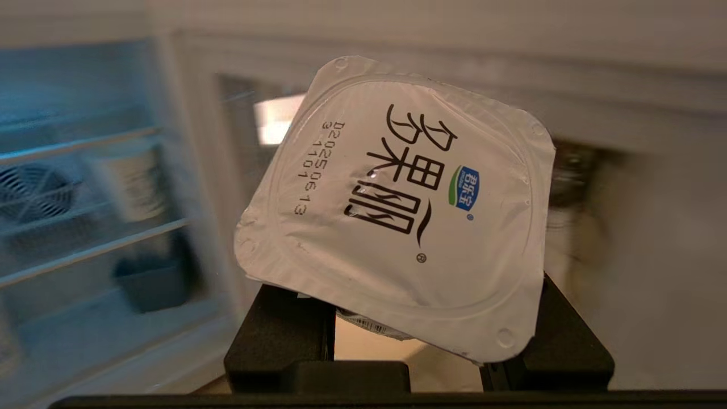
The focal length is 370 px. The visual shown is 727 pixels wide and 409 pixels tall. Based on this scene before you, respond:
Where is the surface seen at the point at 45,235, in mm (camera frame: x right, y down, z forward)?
(-406, 37, 469)

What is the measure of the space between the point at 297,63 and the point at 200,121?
12.0 cm

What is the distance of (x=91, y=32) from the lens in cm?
27.3

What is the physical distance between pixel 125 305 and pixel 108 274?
0.186 ft

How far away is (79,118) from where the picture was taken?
1.494ft

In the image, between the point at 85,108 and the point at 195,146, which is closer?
the point at 195,146

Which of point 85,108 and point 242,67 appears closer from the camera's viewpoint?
point 242,67

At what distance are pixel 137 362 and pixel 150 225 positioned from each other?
172 millimetres

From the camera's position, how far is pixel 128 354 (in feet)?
1.547

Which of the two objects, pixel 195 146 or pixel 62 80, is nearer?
pixel 195 146

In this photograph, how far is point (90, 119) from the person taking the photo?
1.511 ft

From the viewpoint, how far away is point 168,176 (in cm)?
44.6

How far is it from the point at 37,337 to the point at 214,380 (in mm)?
242

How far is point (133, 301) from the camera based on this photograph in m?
0.516

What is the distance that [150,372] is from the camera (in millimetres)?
451

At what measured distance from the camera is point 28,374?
44.7 centimetres

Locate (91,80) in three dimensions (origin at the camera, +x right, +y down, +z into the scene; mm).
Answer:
(-331, -152, 447)
